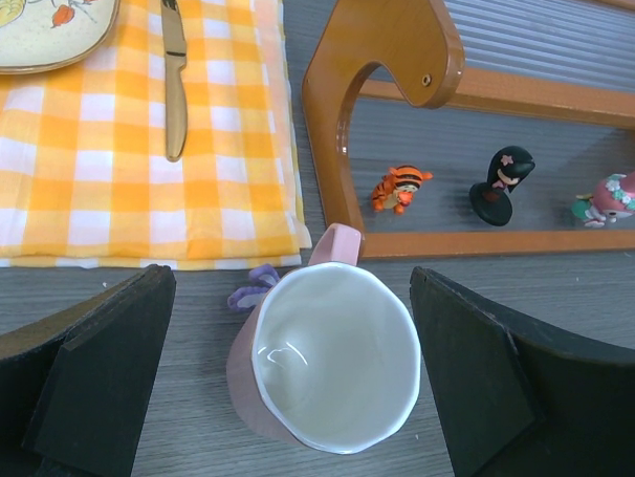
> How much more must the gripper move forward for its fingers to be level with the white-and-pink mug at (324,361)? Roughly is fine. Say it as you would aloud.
Two centimetres.
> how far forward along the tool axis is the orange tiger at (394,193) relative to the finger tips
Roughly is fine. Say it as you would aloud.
Fourteen centimetres.
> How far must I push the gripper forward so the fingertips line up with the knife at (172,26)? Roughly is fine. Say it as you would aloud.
Thirty centimetres.
